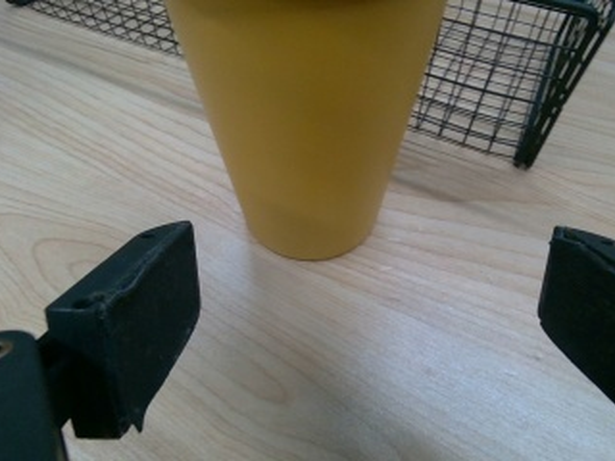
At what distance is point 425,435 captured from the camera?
0.131 meters

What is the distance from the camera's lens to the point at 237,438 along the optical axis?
0.133 meters

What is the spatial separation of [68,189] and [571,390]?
0.740 feet

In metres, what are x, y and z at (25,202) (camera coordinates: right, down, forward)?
(-0.128, -0.013, 0.197)

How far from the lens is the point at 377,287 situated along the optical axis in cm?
16.5

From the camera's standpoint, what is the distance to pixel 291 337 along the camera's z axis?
0.503 feet

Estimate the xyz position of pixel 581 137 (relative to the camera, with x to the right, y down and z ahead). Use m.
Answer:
(0.150, -0.051, 0.218)

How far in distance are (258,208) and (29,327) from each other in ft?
0.311

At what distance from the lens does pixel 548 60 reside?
0.261 m

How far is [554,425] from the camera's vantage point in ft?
0.431

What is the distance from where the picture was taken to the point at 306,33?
0.288 ft

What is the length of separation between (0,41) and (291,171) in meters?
0.275

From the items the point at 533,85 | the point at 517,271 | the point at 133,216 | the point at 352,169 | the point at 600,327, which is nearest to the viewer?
the point at 600,327

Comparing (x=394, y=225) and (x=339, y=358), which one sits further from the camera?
(x=394, y=225)

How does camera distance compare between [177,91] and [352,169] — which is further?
[177,91]

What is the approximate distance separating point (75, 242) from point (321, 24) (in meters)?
0.148

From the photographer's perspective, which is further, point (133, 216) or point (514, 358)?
point (133, 216)

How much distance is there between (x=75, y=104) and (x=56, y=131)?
2.4cm

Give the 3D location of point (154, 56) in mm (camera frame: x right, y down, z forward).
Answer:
(-97, -111, 272)

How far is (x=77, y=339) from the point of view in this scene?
63 millimetres

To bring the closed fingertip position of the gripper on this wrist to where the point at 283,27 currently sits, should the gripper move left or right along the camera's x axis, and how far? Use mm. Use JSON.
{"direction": "left", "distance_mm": 21}

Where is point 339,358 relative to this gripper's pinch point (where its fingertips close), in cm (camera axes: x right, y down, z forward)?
(-0.5, 3.9, 3.7)

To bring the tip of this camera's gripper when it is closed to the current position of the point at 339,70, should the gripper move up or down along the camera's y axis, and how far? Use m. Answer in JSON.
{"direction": "up", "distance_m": 0.044}

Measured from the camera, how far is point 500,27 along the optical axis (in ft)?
0.953

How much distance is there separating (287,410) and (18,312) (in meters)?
0.109

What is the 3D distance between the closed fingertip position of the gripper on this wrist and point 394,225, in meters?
0.076

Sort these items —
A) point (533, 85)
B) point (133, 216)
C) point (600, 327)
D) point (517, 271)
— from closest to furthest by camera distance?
1. point (600, 327)
2. point (517, 271)
3. point (133, 216)
4. point (533, 85)
